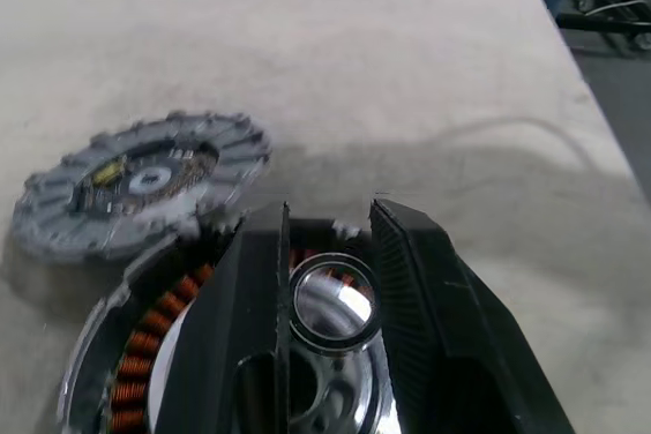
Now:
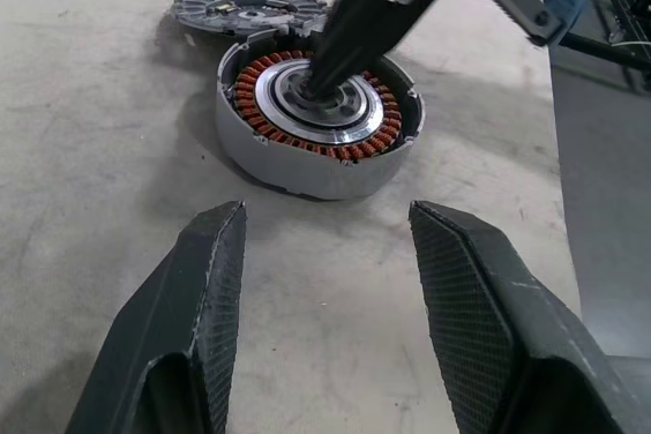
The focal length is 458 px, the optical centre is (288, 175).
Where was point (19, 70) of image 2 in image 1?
out of view
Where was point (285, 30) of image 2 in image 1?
[193, 233]
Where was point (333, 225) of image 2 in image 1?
out of view
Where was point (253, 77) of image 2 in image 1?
[146, 362]
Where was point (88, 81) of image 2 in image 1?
out of view
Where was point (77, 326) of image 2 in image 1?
out of view
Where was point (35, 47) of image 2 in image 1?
out of view
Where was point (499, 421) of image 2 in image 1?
on the gripper
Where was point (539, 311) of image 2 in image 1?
on the gripper
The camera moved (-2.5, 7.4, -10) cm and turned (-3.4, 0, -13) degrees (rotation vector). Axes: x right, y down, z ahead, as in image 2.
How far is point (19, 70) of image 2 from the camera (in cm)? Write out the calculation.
In image 1: out of view, so can't triangulate
Estimated depth ≈ 21.7 cm
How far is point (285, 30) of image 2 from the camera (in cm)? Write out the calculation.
In image 1: (193, 233)
Lens distortion: small
Corrected for the turn = (193, 233) rotated by (3.4, 0, 13) degrees = (186, 183)
Parallax in y = 183 - 30 = 153 px
Pixels from centre = 183 - 175 = 8 px
Depth = (focal length · move down - pixels from centre · move ahead) / parallax = (458 · 7.4 - 8 · (-10)) / 153 = (3389.2 - (-80)) / 153 = 3469.2 / 153 = 22.7 cm
